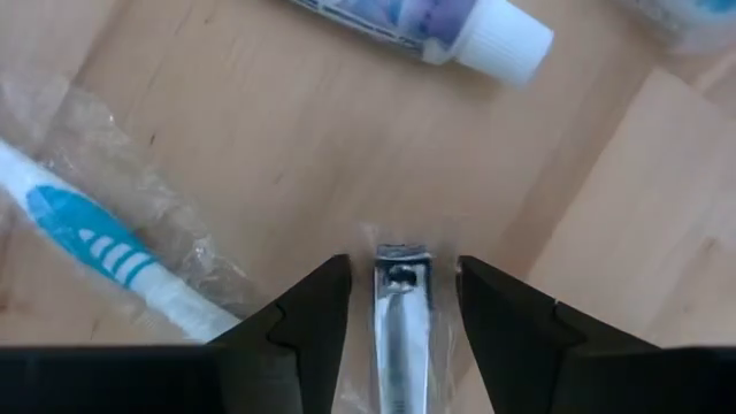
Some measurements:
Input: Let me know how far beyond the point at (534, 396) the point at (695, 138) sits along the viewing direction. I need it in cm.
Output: 4.7
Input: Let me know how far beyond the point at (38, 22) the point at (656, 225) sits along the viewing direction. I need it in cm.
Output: 2.2
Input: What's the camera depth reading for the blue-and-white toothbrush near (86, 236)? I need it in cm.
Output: 9.2
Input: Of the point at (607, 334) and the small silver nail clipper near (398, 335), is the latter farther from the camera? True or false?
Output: true
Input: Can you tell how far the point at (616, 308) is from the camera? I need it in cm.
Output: 11.9
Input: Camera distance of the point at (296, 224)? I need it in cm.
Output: 10.6
